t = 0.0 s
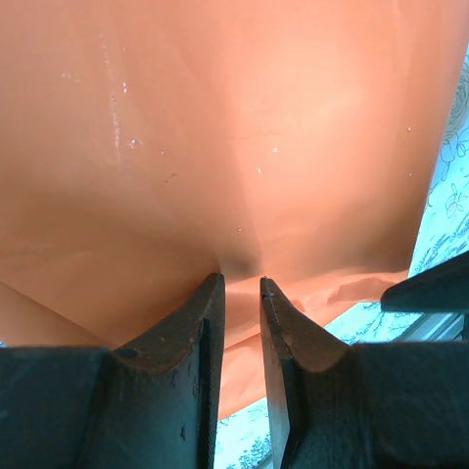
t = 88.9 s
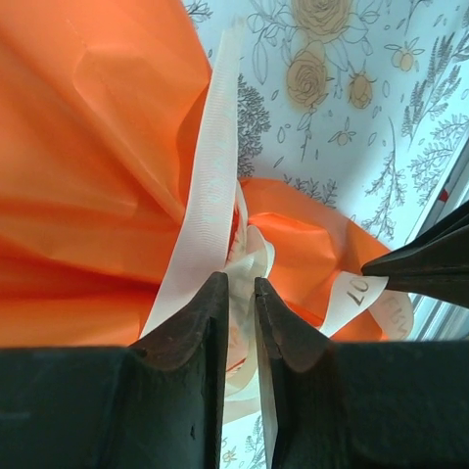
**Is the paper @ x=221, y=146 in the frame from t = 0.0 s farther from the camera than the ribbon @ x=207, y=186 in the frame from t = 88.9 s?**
nope

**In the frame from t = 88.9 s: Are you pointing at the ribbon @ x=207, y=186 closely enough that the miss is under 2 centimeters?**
nope

